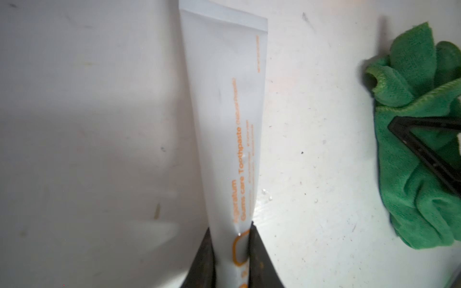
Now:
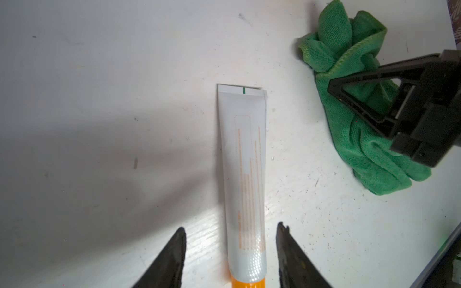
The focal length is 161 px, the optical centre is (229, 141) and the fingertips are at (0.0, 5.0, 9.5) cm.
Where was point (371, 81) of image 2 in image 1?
[453, 130]
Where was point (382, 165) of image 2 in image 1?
[433, 222]
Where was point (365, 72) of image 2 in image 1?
[449, 119]
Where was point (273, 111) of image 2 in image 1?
[324, 143]
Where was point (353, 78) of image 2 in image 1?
[430, 122]
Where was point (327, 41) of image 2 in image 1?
[405, 71]
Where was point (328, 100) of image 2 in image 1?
[387, 138]
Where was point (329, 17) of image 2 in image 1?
[413, 43]
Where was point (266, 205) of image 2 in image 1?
[303, 257]
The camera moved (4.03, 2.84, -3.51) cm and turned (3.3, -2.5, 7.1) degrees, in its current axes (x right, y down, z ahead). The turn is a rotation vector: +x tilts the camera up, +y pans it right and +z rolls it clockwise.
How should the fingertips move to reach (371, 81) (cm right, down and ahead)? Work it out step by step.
Match in image 1: (453, 130)
Lens distortion: small
Corrected for the turn = (453, 130) rotated by (-3.3, 2.5, -7.1) degrees = (470, 109)
Parallax in x = 470 - 371 = 99 px
Pixels from centre = 470 - 229 = 241 px
Depth = (focal length × move right - pixels from centre × move ahead) / parallax = (161 × 4.03 - 241 × (-3.51)) / 99 = (648.83 - (-845.91)) / 99 = 1494.74 / 99 = 15.1 cm
Right of the camera ≈ 13.3 cm
Down from the camera ≈ -5.3 cm
From the fingertips = (right, down, depth) - fingertips = (13.3, -5.3, 15.1) - (0.0, 5.0, 9.5) = (13.3, -10.3, 5.6) cm
Would closing now pinch that exact spot? no
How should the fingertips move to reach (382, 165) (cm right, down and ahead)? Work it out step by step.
Match in image 1: (433, 222)
Lens distortion: small
Corrected for the turn = (433, 222) rotated by (-3.3, 2.5, -7.1) degrees = (469, 210)
Parallax in x = 469 - 382 = 87 px
Pixels from centre = 469 - 229 = 240 px
Depth = (focal length × move right - pixels from centre × move ahead) / parallax = (161 × 4.03 - 240 × (-3.51)) / 87 = (648.83 - (-842.4)) / 87 = 1491.23 / 87 = 17.1 cm
Right of the camera ≈ 16.2 cm
Down from the camera ≈ 2.3 cm
From the fingertips = (right, down, depth) - fingertips = (16.2, 2.3, 17.1) - (0.0, 5.0, 9.5) = (16.2, -2.7, 7.6) cm
Would closing now pinch that exact spot? no
